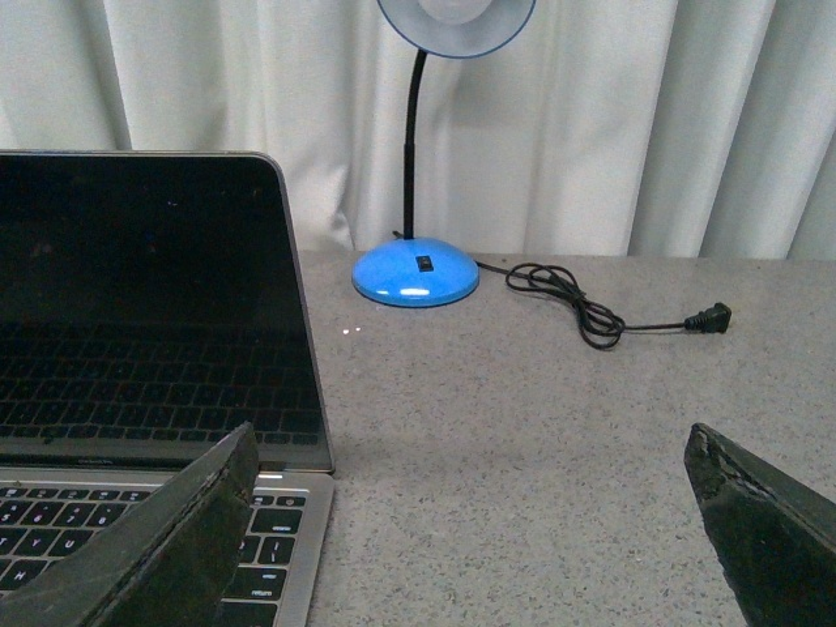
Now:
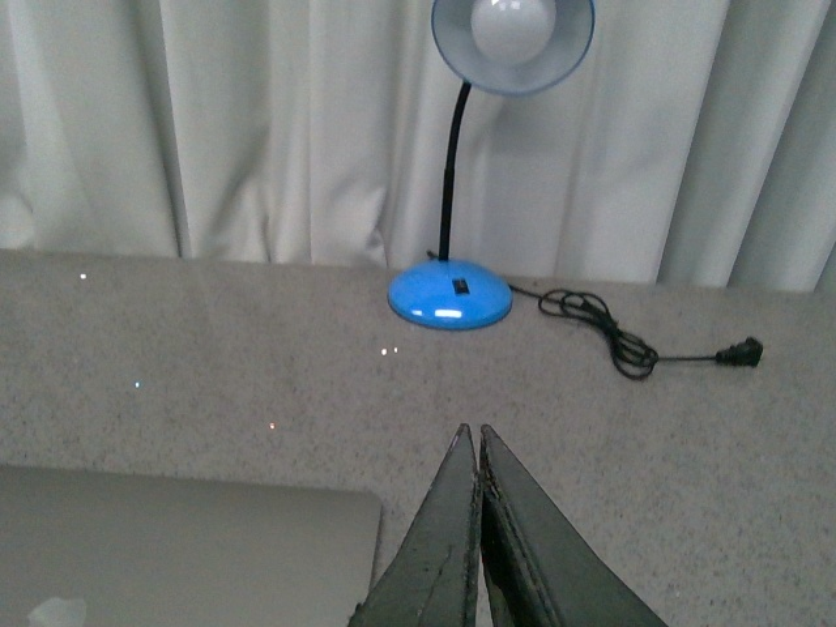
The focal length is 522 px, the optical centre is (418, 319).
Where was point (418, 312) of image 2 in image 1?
[383, 292]
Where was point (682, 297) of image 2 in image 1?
[653, 268]
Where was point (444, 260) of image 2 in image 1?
[410, 239]
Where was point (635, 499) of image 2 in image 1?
[598, 467]
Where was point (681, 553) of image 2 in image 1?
[643, 518]
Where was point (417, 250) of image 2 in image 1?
[383, 230]
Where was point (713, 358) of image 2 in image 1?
[682, 325]
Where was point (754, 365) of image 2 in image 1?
[723, 331]
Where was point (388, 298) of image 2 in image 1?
[352, 279]
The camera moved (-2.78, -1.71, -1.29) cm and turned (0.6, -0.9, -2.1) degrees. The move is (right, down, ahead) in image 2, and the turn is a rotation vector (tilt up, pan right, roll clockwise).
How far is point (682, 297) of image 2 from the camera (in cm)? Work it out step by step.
Same point in image 1: (653, 268)
Lens distortion: small
With the camera's turn undone = (653, 268) rotated by (-0.6, 0.9, 2.1) degrees = (664, 282)
Shift in x = 664 − 682 = -18 px
Pixels from centre = 664 − 418 = 246 px
Depth = (focal length × move right − pixels from centre × move ahead) ÷ shift = (522 × (-2.78) − 246 × (-1.29)) ÷ (-18) = (-1451.16 − (-317.34)) ÷ (-18) = -1133.82 ÷ (-18) = 63.0 cm
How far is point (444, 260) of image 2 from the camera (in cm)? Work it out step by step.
Same point in image 1: (410, 239)
Lens distortion: small
With the camera's turn undone = (410, 239) rotated by (-0.6, 0.9, 2.1) degrees = (421, 245)
Shift in x = 421 − 444 = -23 px
Pixels from centre = 421 − 418 = 3 px
Depth = (focal length × move right − pixels from centre × move ahead) ÷ shift = (522 × (-2.78) − 3 × (-1.29)) ÷ (-23) = (-1451.16 − (-3.87)) ÷ (-23) = -1447.29 ÷ (-23) = 62.9 cm
